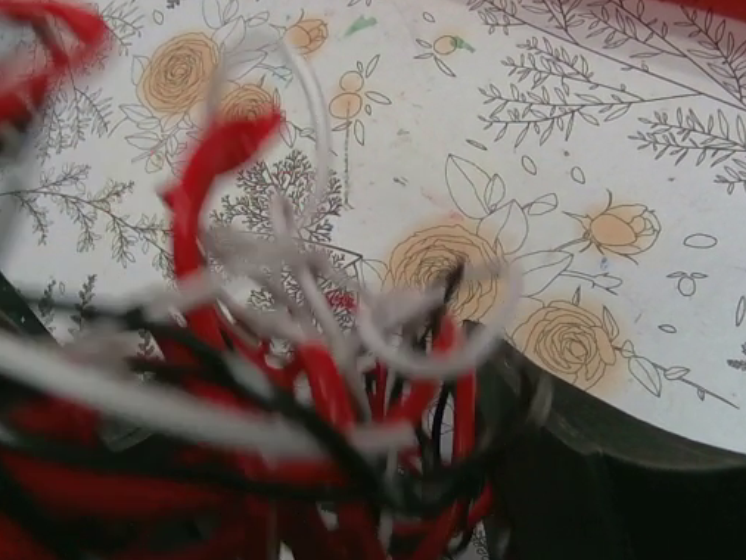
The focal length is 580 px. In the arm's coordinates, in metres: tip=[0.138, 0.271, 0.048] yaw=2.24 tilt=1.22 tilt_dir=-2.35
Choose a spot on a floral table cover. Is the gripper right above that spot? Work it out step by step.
Floral table cover: pixel (577, 120)
Where the gripper would land: (394, 359)
Gap right in the image ≈ 0.063 m
Gap up in the image ≈ 0.074 m
Image right, in the arm's axes = (cos(yaw), sin(yaw)) = (cos(2.24), sin(2.24)) = (-0.620, 0.784)
Image up, in the arm's axes = (-sin(yaw), cos(yaw)) = (-0.784, -0.620)
Move = gap right · image right + gap up · image up = 0.063 · (-0.620, 0.784) + 0.074 · (-0.784, -0.620) = (-0.097, 0.004) m
Goal = tip + move = (0.138, 0.271) + (-0.097, 0.004) = (0.041, 0.275) m
Length of the move = √((-0.097)² + 0.004²) = 0.097 m
Lined up (within 0.02 m)? 0.097 ≥ 0.02, so no
